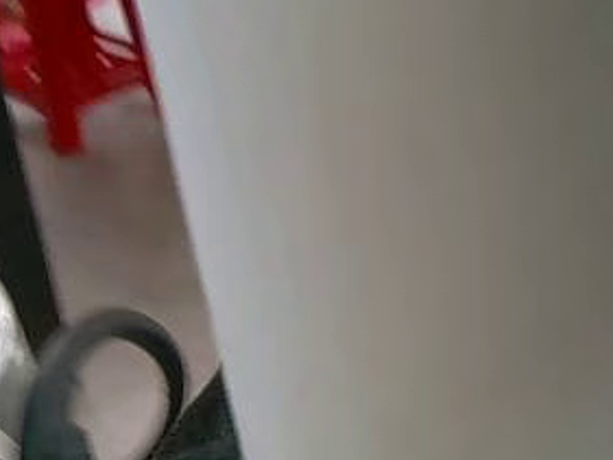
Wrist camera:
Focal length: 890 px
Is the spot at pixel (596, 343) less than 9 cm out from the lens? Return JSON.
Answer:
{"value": true}
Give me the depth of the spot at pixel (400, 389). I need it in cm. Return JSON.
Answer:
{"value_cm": 5.5}
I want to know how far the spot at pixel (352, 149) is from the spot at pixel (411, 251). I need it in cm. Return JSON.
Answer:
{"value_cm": 0.7}
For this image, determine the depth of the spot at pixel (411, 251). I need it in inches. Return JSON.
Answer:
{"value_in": 2.0}
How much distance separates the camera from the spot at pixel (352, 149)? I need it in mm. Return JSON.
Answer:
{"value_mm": 50}
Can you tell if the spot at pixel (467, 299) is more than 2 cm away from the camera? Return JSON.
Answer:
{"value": true}
